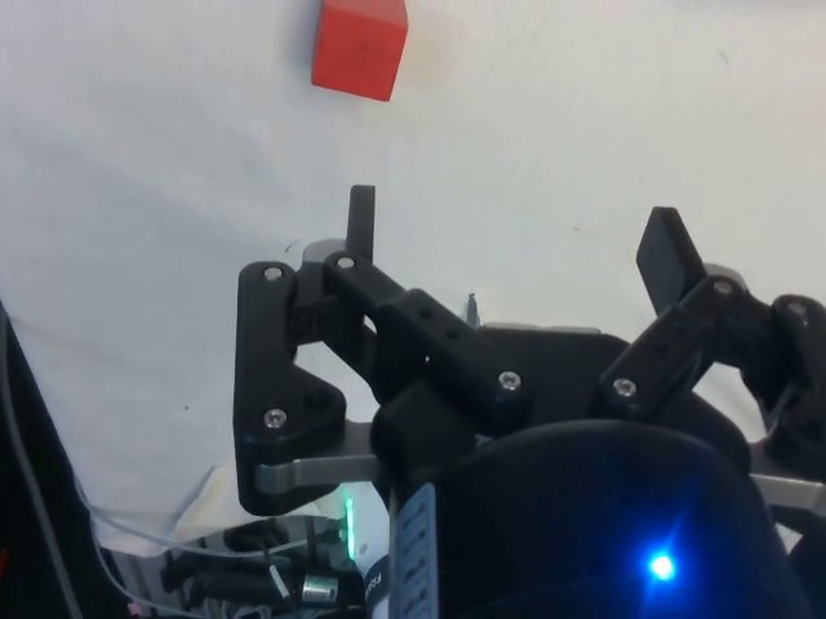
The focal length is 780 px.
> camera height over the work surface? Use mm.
The camera is at 507 mm.
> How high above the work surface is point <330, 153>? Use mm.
Its height is 0 mm.
